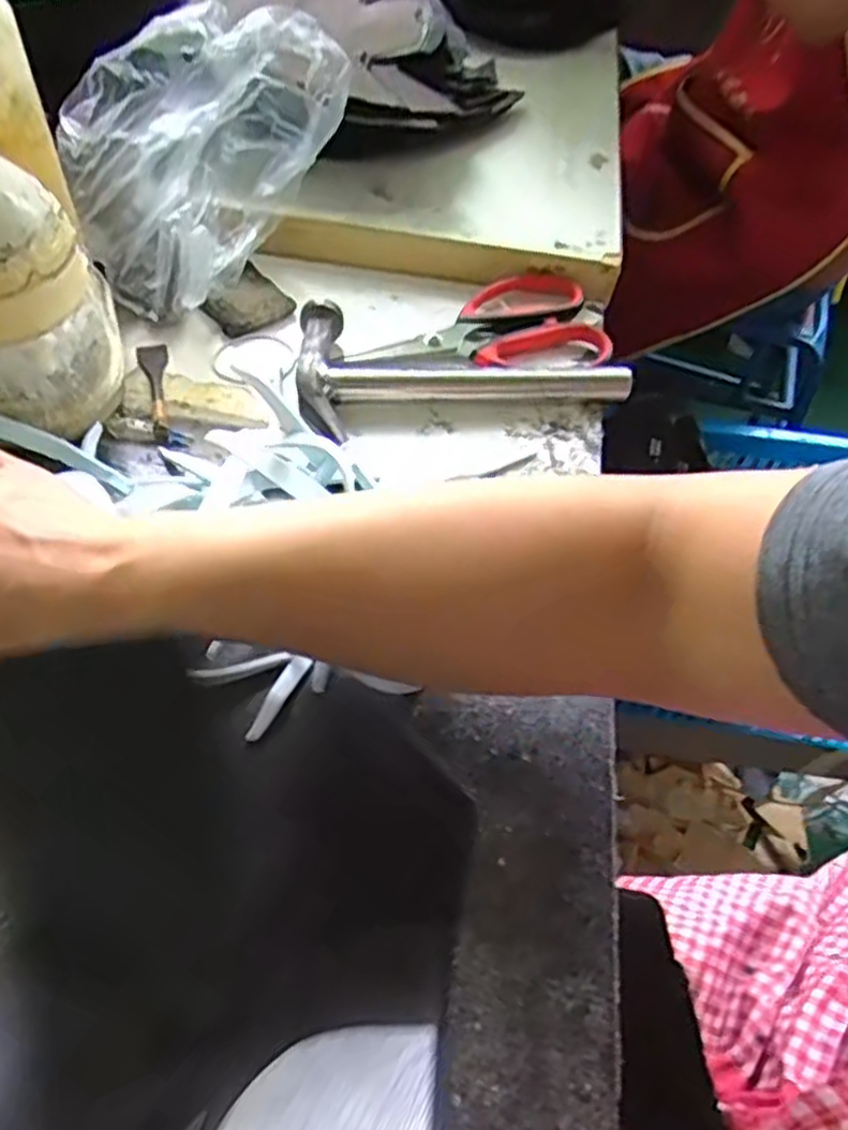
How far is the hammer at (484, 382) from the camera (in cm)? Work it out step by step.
Edges: (296, 370), (628, 397)
Physical size across the view ≈ 22.0 cm
Apparent size = √((628 − 296)² + (397 − 370)²) = 333 px
Focal length ≈ 790 px
Distance = focal length × physical size ÷ apparent size = 790 × 22.0 ÷ 333 = 52.2 cm
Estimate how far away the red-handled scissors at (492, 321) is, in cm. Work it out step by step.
Edges: (344, 361), (608, 356)
Physical size across the view ≈ 18.2 cm
Apparent size = √((608 − 344)² + (361 − 356)²) = 264 px
Distance = focal length × physical size ÷ apparent size = 790 × 18.2 ÷ 264 = 54.5 cm
